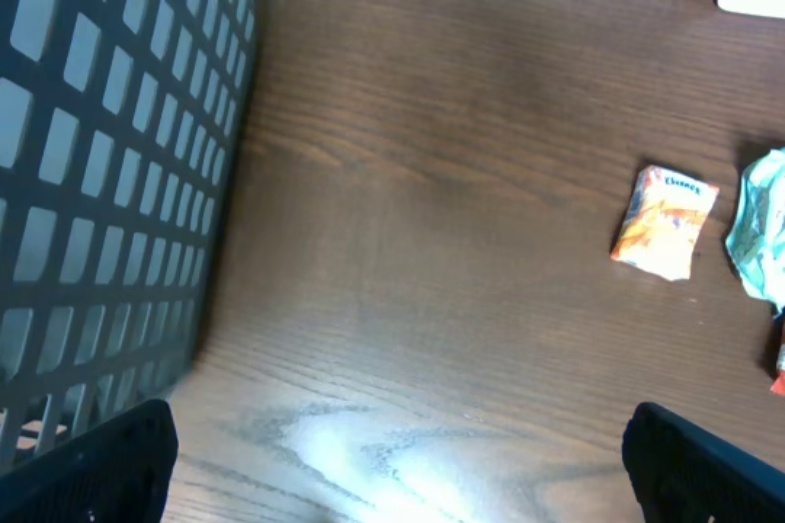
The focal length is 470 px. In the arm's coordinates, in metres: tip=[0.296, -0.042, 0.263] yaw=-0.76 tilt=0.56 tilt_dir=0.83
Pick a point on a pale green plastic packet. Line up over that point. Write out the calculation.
Pale green plastic packet: pixel (772, 240)
Going straight down, the gripper lands at: (397, 343)
Offset right in the picture ~ 0.264 m
Offset up in the picture ~ 0.076 m
Picture right, in the arm's axes = (cos(yaw), sin(yaw)) = (cos(-0.76), sin(-0.76)) = (0.725, -0.689)
Picture up, in the arm's axes = (-sin(yaw), cos(yaw)) = (0.689, 0.725)
Move = offset right * picture right + offset up * picture up = 0.264 * (0.725, -0.689) + 0.076 * (0.689, 0.725) = (0.244, -0.127) m
Goal = tip + move = (0.296, -0.042) + (0.244, -0.127) = (0.540, -0.169) m
Distance to move = sqrt(0.244**2 + (-0.127)**2) = 0.275 m
Lined up to begin with (within 0.02 m)? 0.275 >= 0.02, so no
